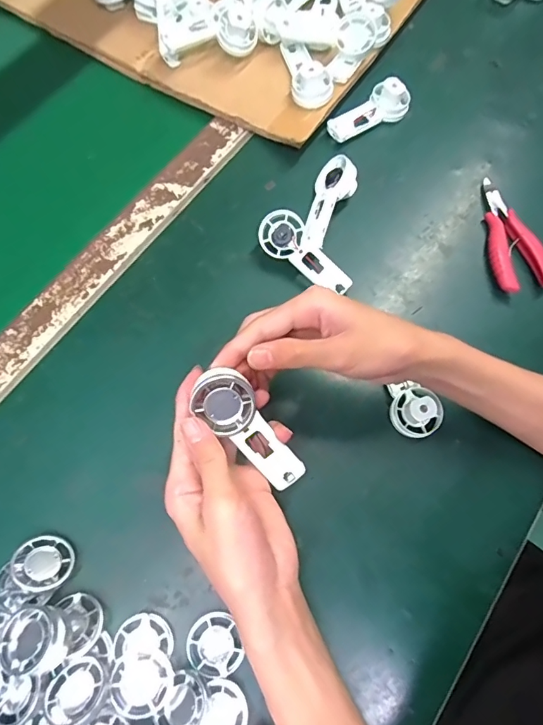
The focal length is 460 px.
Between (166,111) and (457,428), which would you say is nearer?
(457,428)

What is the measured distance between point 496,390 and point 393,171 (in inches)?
10.08

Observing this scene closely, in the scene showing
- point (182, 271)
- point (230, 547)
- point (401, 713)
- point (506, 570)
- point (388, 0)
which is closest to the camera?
point (230, 547)

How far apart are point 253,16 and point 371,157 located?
179mm

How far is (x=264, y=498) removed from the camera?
29.3 centimetres

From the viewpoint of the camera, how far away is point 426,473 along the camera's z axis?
35.8 cm

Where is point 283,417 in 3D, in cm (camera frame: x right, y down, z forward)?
(1.1, 4.5, 37.1)

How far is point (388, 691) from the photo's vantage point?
0.307 m

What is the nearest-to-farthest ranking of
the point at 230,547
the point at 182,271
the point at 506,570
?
1. the point at 230,547
2. the point at 506,570
3. the point at 182,271

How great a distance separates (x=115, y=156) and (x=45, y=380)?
26.1 cm

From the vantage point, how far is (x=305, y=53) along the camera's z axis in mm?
475

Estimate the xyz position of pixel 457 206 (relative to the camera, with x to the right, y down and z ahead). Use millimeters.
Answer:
(181, -151, 442)

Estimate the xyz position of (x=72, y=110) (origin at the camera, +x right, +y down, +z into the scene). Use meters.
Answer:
(-0.205, -0.260, 0.491)

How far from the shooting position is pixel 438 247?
42.7 cm

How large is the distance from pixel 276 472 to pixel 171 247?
0.233m

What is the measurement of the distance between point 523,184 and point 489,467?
0.283 m

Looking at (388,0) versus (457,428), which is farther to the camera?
(388,0)

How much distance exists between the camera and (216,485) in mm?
261

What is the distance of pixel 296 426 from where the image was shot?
371 millimetres

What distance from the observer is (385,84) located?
460 mm

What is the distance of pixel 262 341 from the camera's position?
0.948 ft

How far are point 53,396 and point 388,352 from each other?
269 mm

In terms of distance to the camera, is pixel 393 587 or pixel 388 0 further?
pixel 388 0
